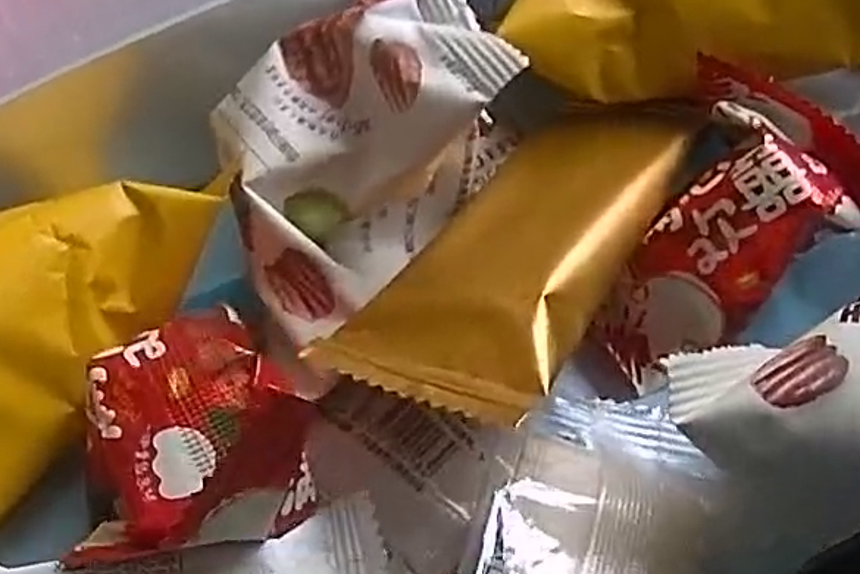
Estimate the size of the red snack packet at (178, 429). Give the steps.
Actual size ≈ 3.4 cm
Edges: (162, 326), (196, 542)
Size in pixels = √((196 - 162)² + (542 - 326)²) = 219 px
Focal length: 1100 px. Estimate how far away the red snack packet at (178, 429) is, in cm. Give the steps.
Depth = focal length · actual size / size in pixels = 1100 · 3.4 / 219 = 17.1 cm
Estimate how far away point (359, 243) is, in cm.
19.9
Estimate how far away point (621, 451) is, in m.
0.16
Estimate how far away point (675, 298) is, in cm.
20.7
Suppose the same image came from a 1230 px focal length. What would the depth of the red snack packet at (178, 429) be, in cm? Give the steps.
Depth = focal length · actual size / size in pixels = 1230 · 3.4 / 219 = 19.1 cm
